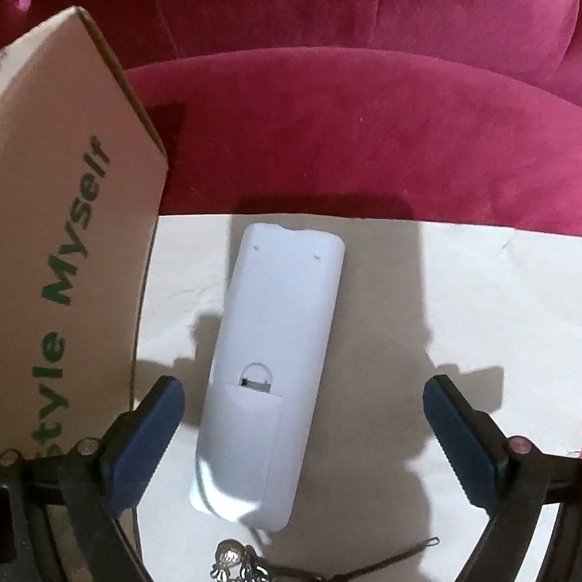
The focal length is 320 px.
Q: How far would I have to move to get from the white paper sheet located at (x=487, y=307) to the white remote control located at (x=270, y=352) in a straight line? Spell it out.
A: Ten centimetres
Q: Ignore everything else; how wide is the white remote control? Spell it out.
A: Four centimetres
